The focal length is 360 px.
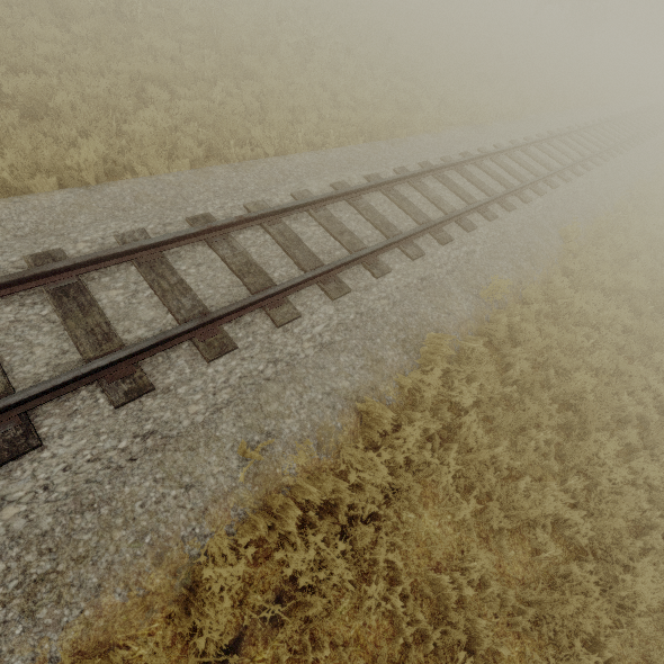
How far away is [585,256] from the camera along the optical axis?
9697 mm

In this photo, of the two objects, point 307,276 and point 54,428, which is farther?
point 307,276

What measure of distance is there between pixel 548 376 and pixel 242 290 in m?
5.96

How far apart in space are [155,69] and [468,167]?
27.8 feet

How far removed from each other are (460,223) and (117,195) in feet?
22.5

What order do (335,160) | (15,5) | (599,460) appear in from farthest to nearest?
(15,5) > (335,160) > (599,460)

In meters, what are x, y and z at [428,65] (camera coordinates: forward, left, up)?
(15.86, -4.25, 11.73)

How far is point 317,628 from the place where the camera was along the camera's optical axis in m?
3.83

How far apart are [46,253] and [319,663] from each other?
227 inches

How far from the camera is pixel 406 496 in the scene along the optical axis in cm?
475

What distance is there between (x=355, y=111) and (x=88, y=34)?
7239 mm

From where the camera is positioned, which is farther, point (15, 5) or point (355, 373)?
point (15, 5)

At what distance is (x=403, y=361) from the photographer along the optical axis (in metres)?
5.66

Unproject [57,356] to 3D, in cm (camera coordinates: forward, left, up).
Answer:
(408, 305, -27)

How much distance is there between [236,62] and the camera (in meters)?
11.1

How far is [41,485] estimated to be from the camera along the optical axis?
11.1ft

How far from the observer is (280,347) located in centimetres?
499

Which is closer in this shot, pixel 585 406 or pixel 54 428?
pixel 54 428

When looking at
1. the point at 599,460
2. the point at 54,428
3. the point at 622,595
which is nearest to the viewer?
the point at 54,428

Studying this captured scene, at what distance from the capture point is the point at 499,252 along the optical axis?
27.4 ft

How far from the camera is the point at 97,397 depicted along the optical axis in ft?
12.9

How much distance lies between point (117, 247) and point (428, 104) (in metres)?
12.6
